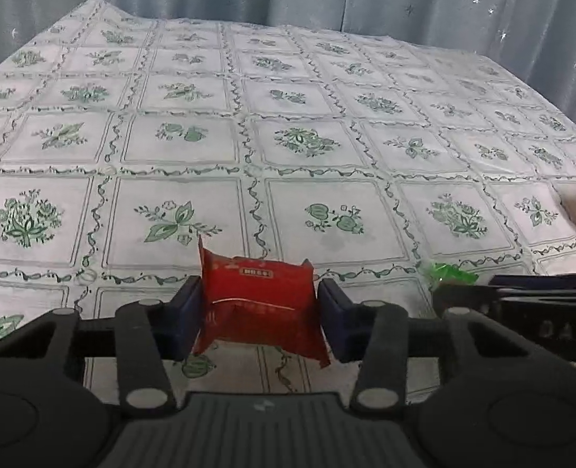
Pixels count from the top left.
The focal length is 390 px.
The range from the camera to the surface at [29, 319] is 6.6 in.
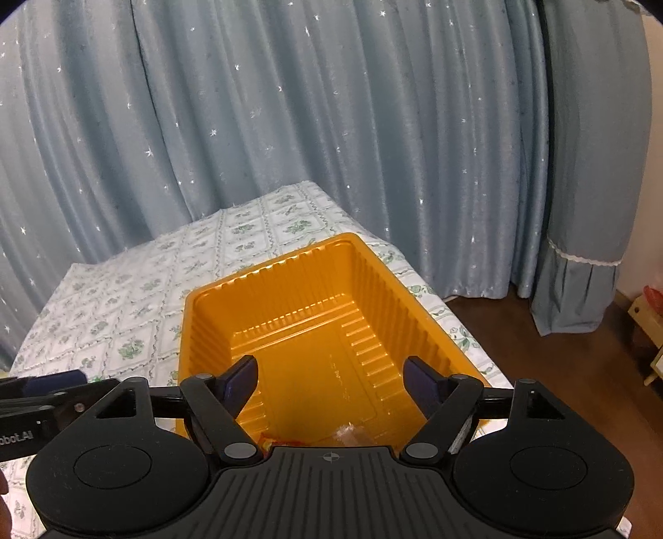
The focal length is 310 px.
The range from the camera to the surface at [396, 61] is 25.3 in.
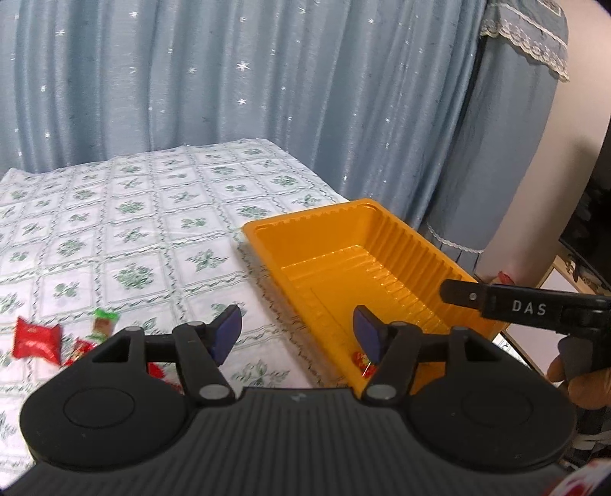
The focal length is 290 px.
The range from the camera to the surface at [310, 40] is 28.6 in.
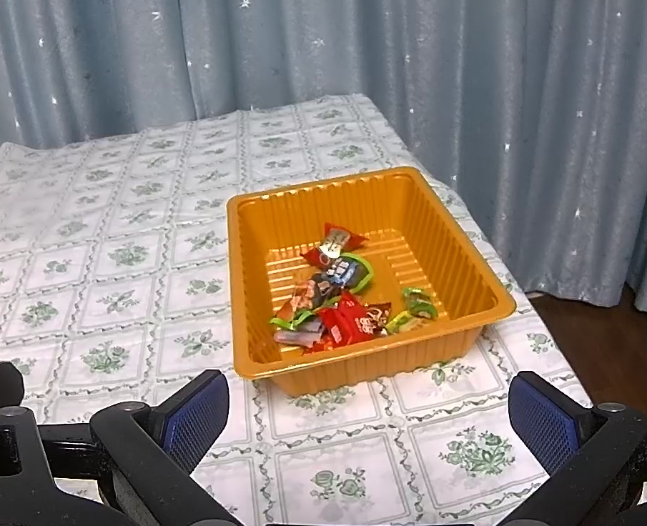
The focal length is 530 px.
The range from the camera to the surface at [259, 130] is 35.5 in.
